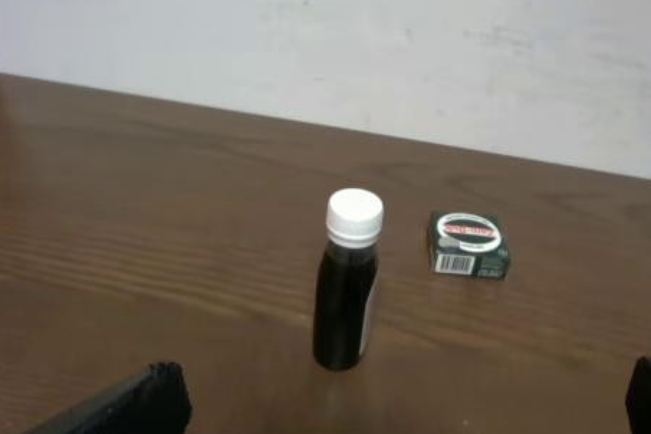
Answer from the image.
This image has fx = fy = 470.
**keeping the gripper still, which horizontal direction in the frame should the small dark green box at 469,247 go to line up with it?**
left

**which direction does the small dark green box at 469,247 need to be dragged to reach the small black bottle at 347,275, right or left?**
left

**Will the fingertips stop short of the small dark green box at 469,247 if the gripper is pushed forward 5.2 in?**
yes

**Moving forward 9 in, would the gripper's fingertips stop short of the small black bottle at 347,275?**
no

